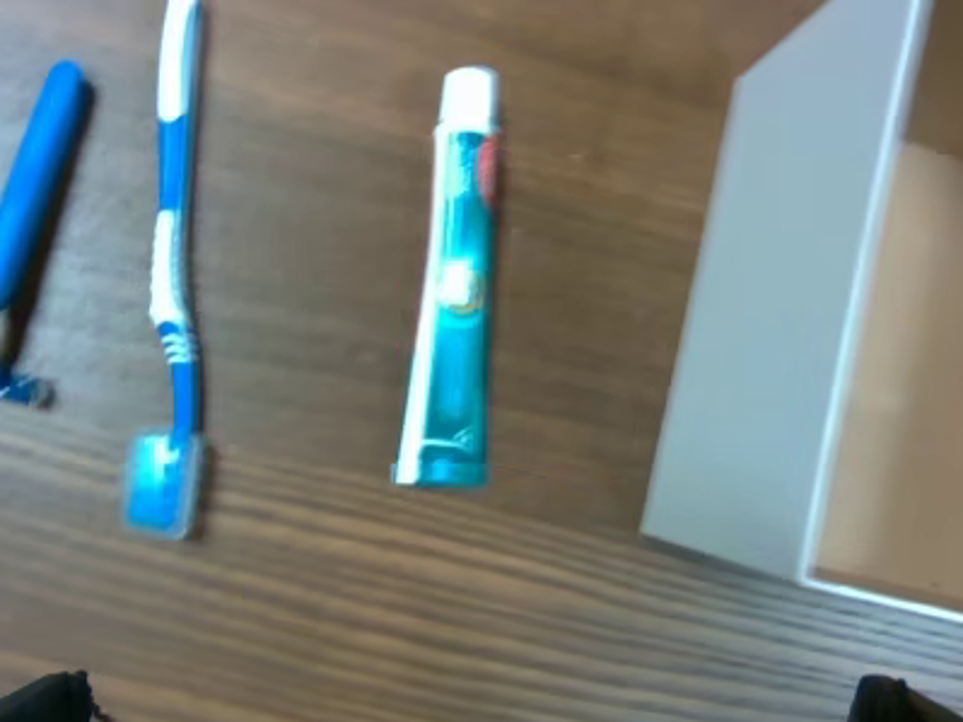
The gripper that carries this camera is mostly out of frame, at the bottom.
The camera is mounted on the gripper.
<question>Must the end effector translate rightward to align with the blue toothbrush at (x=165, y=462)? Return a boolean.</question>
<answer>False</answer>
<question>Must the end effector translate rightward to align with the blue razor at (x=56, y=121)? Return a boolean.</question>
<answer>False</answer>
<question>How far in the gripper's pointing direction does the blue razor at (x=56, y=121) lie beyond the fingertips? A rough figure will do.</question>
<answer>20 centimetres or so.</answer>
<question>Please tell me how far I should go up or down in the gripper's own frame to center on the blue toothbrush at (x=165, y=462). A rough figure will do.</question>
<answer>You'd move 5 centimetres down.</answer>
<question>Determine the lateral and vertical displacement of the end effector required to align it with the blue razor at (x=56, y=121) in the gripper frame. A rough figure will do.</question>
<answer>Move 14 centimetres left and 5 centimetres up.</answer>
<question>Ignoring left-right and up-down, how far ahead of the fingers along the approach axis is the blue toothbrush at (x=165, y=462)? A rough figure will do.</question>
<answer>I'd say 16 centimetres.</answer>
